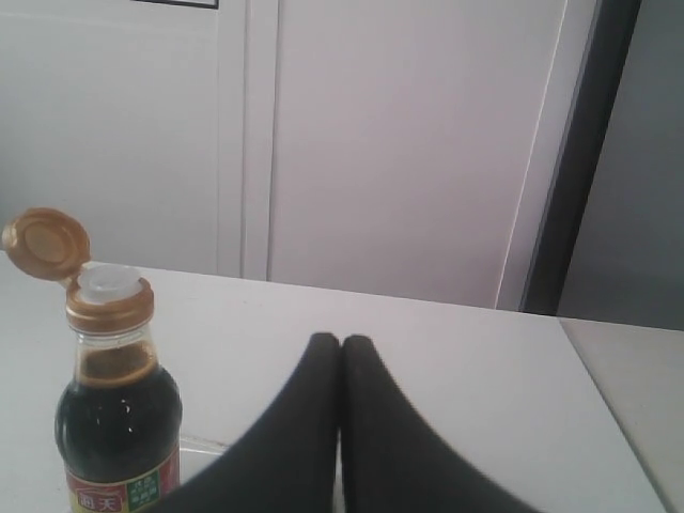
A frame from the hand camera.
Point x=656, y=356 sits 0.672 meters from the camera.
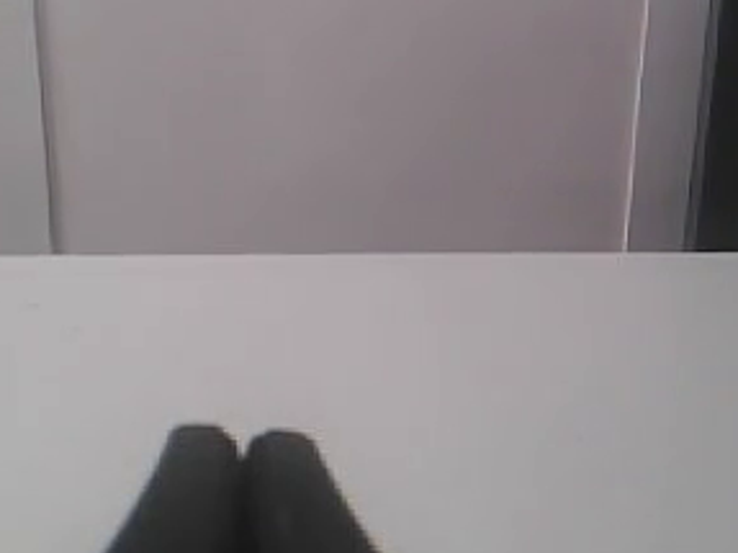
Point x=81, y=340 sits 0.655 meters from the camera.
